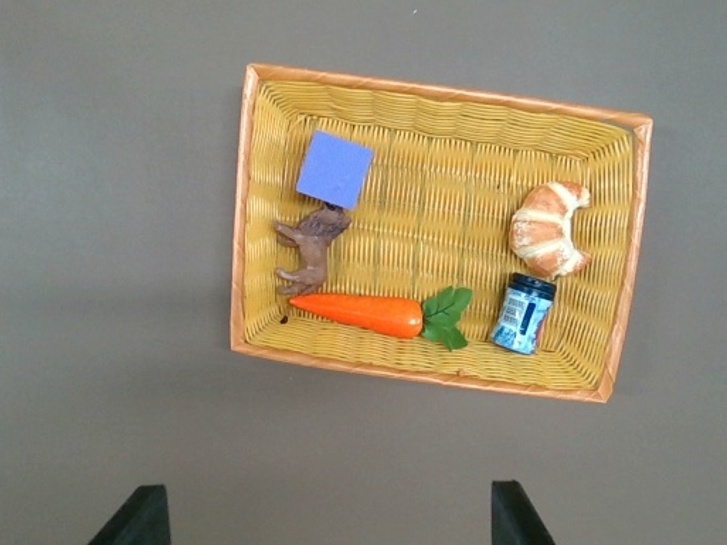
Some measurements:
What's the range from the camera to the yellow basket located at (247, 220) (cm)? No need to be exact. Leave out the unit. 54
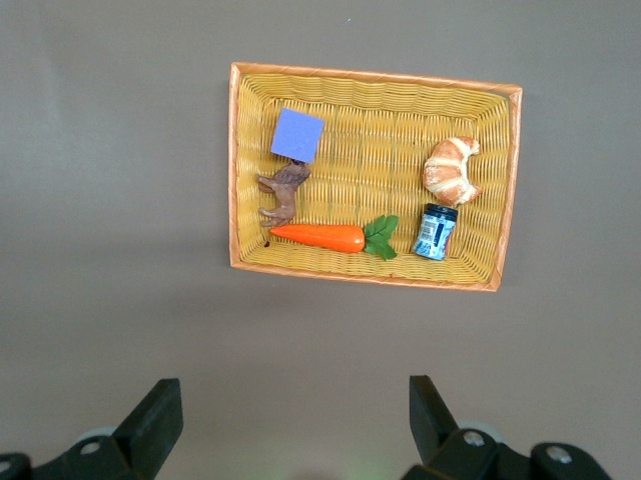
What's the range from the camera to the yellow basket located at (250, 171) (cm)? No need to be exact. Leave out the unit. 57
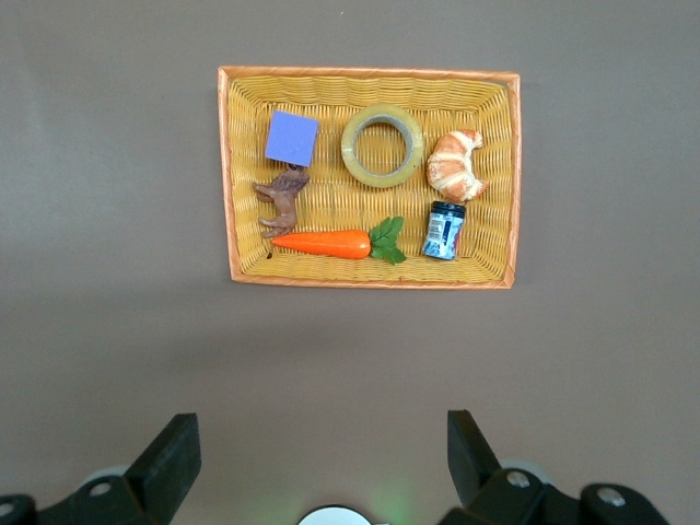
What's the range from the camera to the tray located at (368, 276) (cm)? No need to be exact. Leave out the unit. 60
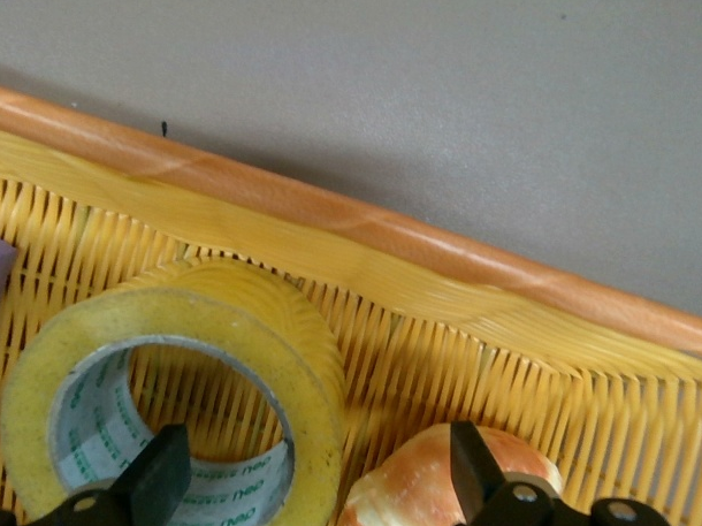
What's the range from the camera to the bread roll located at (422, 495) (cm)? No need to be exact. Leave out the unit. 16
